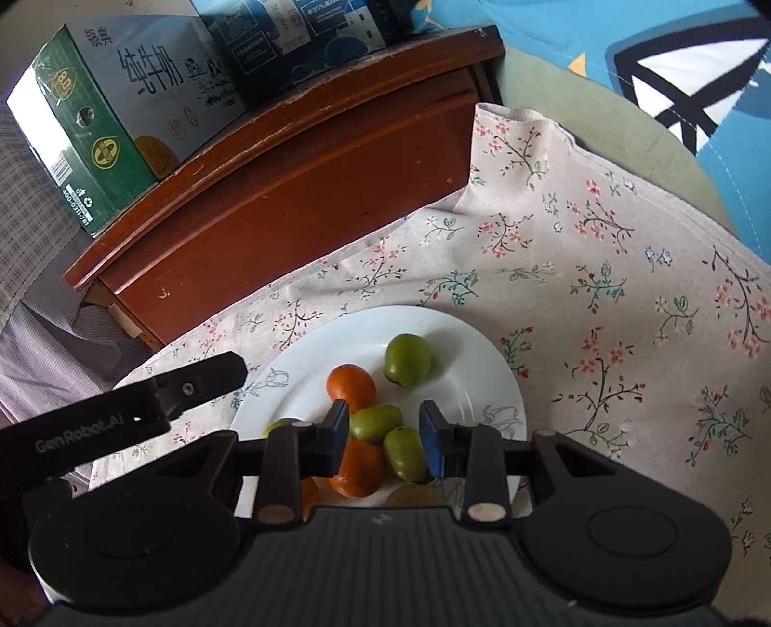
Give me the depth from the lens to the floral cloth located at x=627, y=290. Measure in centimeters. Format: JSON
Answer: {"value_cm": 19.6}
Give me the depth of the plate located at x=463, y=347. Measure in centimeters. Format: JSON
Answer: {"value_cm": 22.1}
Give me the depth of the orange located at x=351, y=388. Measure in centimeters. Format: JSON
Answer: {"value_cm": 21.2}
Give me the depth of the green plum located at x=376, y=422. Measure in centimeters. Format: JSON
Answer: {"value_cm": 19.8}
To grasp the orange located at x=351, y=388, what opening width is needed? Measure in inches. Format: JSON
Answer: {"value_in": 1.2}
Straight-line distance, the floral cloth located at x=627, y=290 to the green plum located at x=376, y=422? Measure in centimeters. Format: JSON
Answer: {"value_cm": 18.3}
